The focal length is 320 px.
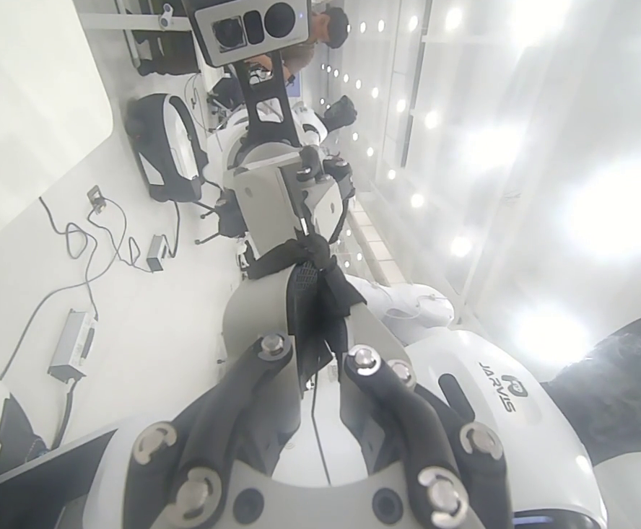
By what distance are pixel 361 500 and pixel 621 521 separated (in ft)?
19.983

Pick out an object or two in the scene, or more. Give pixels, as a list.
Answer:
- zip tie (323, 451)

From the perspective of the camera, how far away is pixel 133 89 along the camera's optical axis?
2.356 m

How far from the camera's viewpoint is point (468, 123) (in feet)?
16.337

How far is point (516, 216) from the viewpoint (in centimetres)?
439.4

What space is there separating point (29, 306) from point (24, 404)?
34.2 cm

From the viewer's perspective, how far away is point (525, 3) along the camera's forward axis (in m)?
4.044

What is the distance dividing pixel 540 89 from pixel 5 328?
5242 millimetres

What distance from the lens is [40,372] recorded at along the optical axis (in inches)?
47.01

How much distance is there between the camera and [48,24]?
428mm

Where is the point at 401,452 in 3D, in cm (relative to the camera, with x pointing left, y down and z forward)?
(-1.8, 4.2, 7.0)

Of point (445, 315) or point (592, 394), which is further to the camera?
point (445, 315)

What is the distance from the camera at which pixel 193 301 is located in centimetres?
317.2

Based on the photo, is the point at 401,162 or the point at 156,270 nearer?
the point at 156,270

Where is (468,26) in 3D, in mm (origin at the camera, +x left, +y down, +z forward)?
(-2168, -3465, 4831)

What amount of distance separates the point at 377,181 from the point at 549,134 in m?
3.695

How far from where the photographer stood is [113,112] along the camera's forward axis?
2.016m

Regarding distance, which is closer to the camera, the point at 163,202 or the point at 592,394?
the point at 592,394
